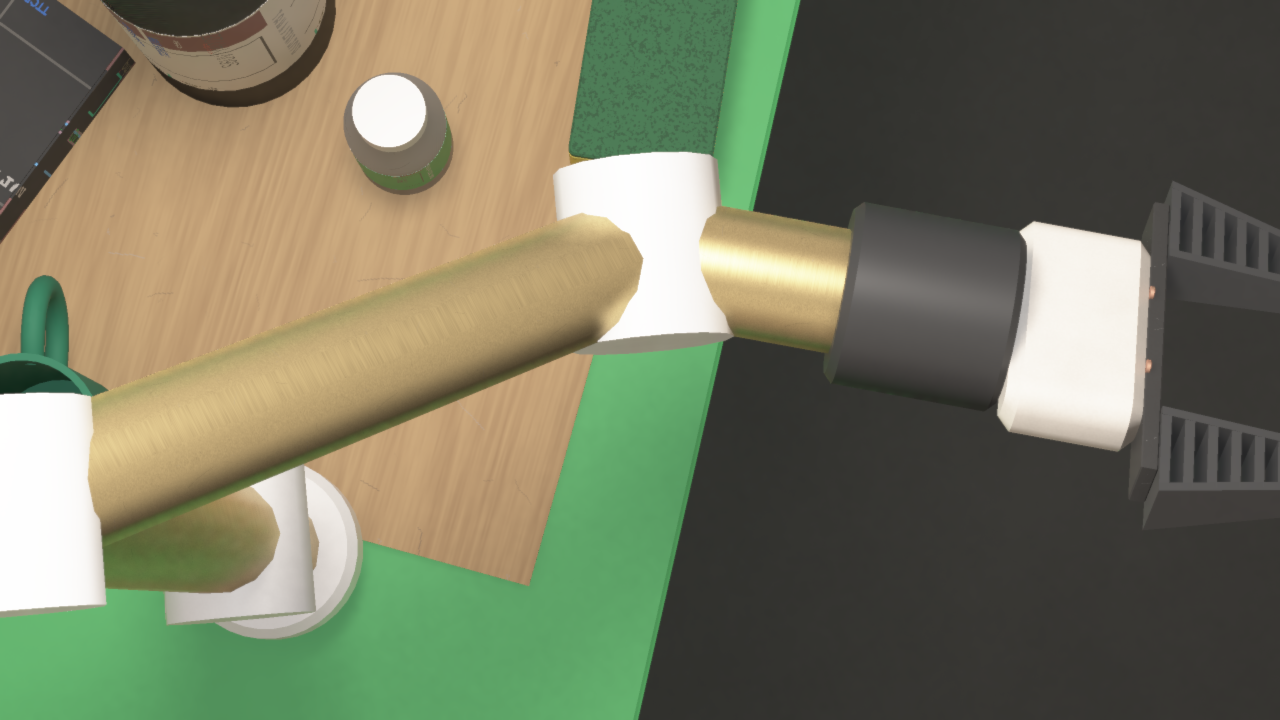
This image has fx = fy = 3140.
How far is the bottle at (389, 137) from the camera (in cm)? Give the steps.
True span ≈ 4.2 cm
Opposite edges: (352, 152), (445, 115)
Span in pixels = √((445 - 352)² + (152 - 115)²) = 100 px
Distance from the camera = focal length × true span / span in pixels = 3140 × 4.2 / 100 = 131.9 cm
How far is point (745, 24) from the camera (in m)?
1.38
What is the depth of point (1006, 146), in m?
2.16
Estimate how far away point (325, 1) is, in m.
1.34
